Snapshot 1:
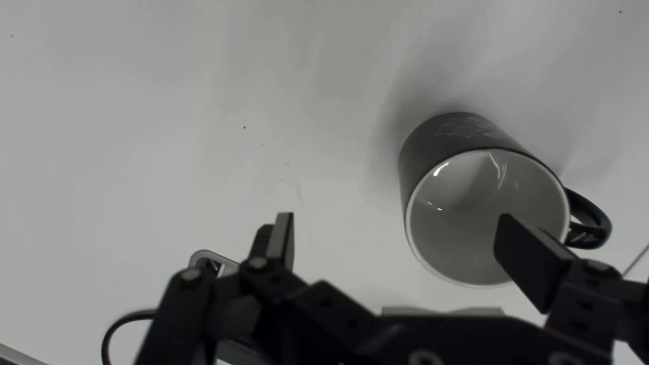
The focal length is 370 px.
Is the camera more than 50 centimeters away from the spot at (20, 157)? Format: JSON {"answer": false}
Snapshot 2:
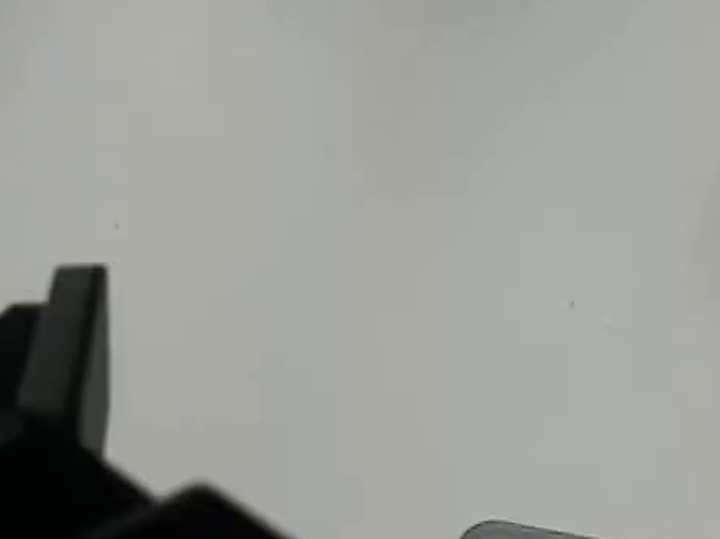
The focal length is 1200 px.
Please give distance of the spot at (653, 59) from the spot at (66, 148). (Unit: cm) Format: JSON {"answer_cm": 26.0}
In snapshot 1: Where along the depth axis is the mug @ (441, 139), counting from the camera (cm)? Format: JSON {"answer_cm": 22.6}
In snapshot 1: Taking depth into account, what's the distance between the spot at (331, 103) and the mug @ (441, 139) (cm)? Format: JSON {"answer_cm": 10.1}
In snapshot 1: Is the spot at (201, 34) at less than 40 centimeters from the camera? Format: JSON {"answer": true}
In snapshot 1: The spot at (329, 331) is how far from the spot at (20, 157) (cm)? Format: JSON {"answer_cm": 41.0}
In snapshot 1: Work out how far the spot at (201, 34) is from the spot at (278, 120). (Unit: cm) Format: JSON {"answer_cm": 8.9}
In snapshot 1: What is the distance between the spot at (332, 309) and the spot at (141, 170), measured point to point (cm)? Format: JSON {"answer_cm": 31.1}
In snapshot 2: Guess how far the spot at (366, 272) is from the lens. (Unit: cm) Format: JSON {"answer_cm": 57.1}
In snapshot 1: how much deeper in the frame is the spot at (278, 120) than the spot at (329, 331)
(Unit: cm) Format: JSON {"answer_cm": 22.3}
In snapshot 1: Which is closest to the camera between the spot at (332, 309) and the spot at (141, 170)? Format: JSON {"answer": "spot at (332, 309)"}
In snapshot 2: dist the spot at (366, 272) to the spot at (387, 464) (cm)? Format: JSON {"answer_cm": 11.0}
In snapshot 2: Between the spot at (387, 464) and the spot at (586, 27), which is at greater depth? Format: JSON {"answer": "spot at (387, 464)"}
